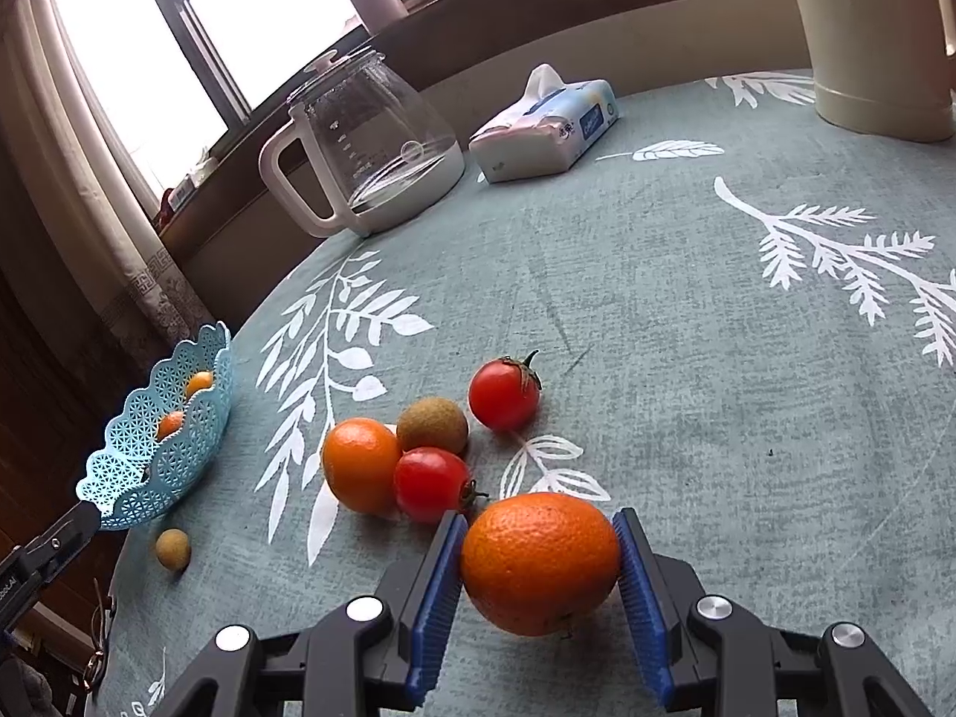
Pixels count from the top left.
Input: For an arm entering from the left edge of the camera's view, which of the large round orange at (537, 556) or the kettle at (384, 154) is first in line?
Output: The kettle
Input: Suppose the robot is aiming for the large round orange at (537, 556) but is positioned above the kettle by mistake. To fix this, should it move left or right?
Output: Right
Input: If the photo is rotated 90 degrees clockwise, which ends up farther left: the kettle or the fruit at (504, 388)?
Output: The fruit
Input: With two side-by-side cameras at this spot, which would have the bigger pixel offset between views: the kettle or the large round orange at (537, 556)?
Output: The large round orange
